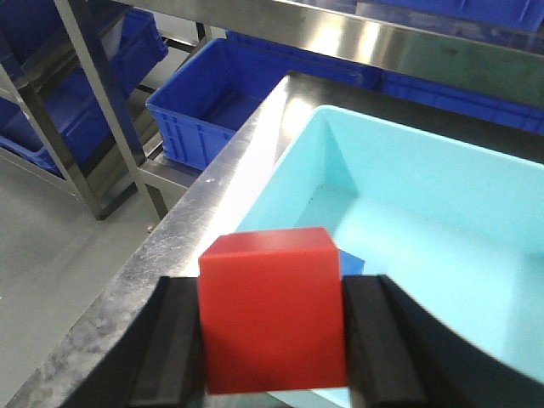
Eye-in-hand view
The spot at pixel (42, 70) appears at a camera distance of 1030 millimeters.
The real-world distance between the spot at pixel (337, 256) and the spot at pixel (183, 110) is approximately 1000 millimeters.
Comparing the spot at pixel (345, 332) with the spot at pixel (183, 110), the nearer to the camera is the spot at pixel (345, 332).
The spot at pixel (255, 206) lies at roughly 317 millimeters from the camera.
